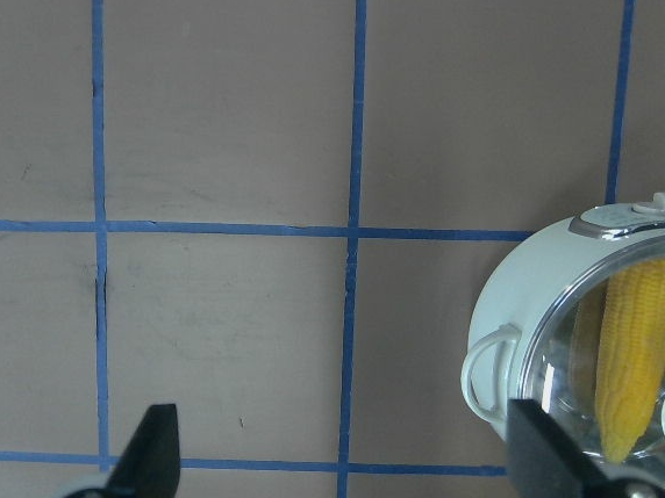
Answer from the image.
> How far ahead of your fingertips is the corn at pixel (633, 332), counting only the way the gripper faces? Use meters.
0.262m
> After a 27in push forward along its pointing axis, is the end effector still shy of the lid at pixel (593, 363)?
No
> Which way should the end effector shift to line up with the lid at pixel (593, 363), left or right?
Right
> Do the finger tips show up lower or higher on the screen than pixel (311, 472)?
Higher
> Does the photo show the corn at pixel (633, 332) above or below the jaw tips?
Above
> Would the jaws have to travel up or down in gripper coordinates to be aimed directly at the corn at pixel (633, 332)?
Down
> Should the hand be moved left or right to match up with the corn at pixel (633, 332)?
Right
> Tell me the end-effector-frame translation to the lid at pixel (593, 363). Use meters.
Right: 0.247m; down: 0.100m; forward: 0.299m
